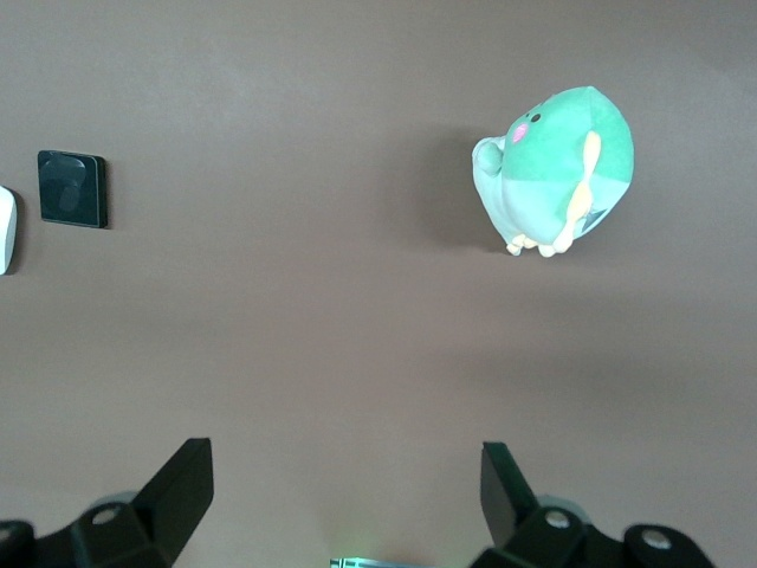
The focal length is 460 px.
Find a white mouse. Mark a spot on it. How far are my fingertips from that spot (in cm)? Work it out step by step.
Where the fingertips would meet: at (351, 452), depth ≈ 16.4 cm
White mouse: at (8, 213), depth ≈ 54.4 cm
Ahead = object depth - fingertip depth = 54.4 - 16.4 = 38.0 cm
Right of the fingertips ≈ -43.7 cm
Down from the fingertips ≈ -14.7 cm
Total distance = √(ahead² + right² + down²) = √(38.0² + (-43.7)² + (-14.7)²) = 59.7 cm
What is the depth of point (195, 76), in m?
0.51
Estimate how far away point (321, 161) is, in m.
0.53
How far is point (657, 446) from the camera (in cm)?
59.8
